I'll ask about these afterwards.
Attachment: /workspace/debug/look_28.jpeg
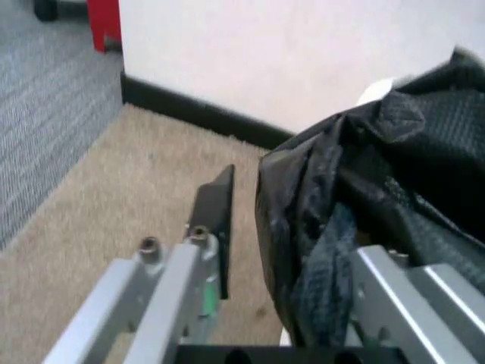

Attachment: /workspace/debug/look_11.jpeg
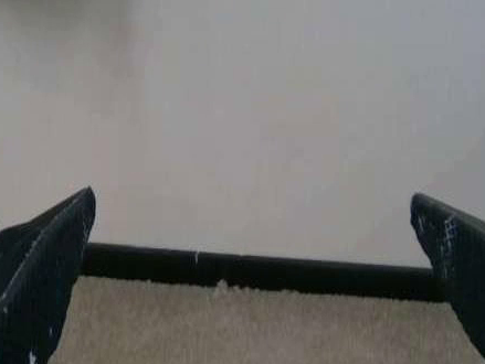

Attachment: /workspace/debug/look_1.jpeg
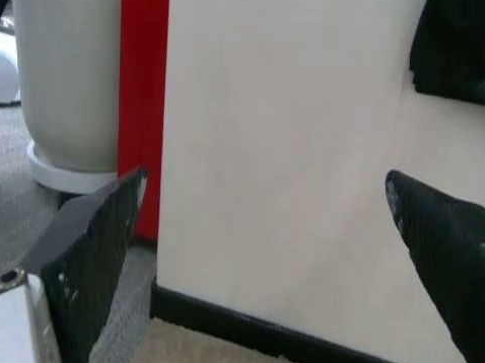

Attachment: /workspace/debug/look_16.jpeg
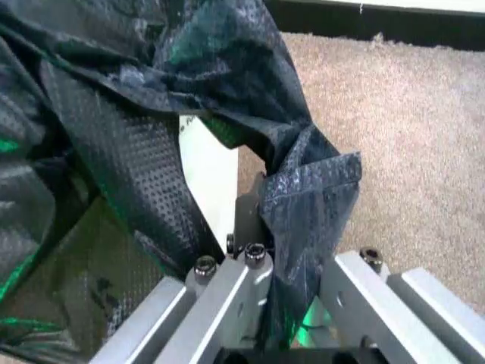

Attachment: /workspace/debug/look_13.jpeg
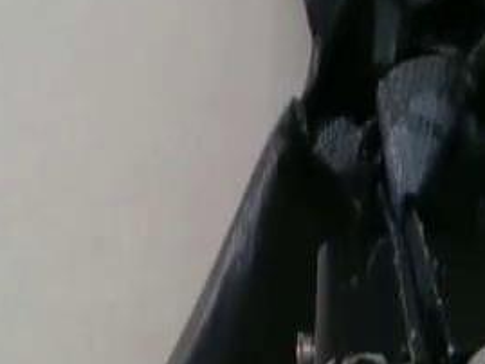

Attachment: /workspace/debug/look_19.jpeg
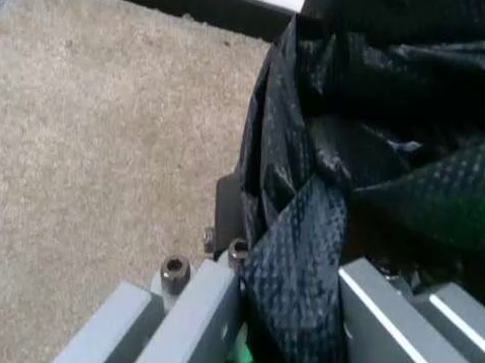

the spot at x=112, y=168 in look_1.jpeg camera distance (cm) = 90.1
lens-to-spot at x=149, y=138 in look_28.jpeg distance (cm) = 52.7
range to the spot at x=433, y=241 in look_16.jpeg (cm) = 30.2
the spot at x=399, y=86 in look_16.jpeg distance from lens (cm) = 41.9
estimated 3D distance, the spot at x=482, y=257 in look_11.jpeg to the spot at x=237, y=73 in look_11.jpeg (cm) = 43.2
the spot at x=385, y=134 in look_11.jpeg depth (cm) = 54.3
